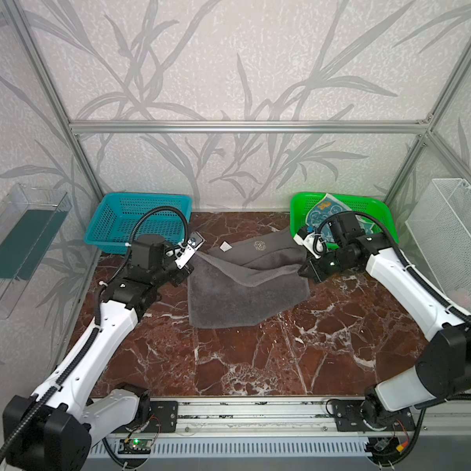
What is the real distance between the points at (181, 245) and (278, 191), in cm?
67.4
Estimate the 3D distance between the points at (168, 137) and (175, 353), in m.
0.716
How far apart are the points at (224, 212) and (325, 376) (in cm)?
71.3
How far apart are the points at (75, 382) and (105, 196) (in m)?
0.874
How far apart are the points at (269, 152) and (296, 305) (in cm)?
56.0
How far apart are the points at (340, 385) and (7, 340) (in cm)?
89.0
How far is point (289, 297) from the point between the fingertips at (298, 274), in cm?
14.2
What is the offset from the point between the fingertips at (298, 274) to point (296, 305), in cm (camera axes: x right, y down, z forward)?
1.8, 12.0, 11.7
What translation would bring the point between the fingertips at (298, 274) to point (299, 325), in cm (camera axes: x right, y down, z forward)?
2.2, 17.5, 8.6
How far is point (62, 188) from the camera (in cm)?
97.7
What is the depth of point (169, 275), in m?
0.667
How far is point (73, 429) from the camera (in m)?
0.391
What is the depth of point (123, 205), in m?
1.181
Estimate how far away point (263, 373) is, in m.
0.825
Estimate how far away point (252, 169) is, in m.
1.133
